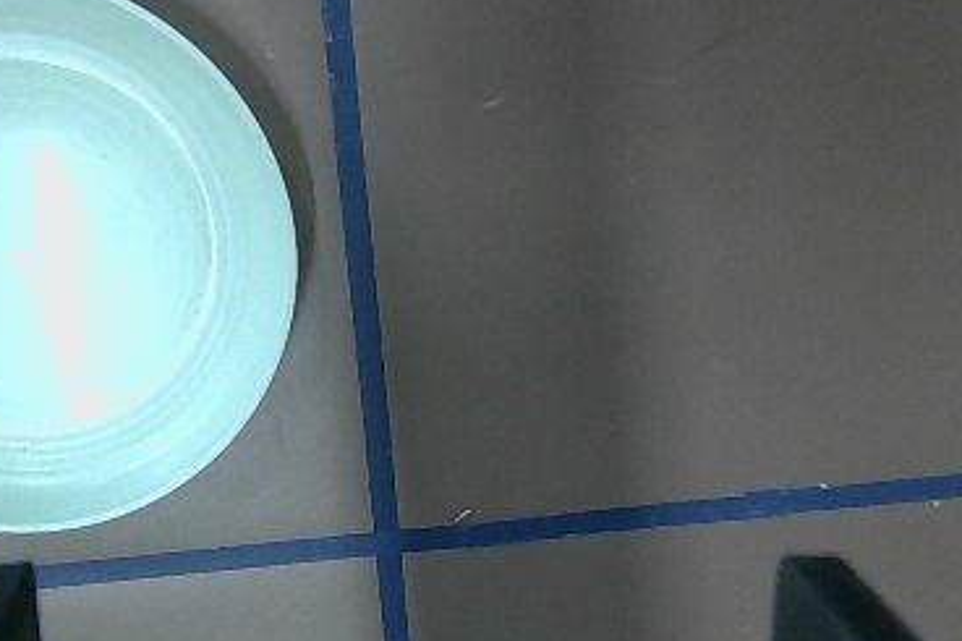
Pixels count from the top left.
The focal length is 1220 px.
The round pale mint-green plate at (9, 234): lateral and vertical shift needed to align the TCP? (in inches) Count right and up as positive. (-5.0, 0.0)
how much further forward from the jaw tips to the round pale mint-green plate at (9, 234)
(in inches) 11.0
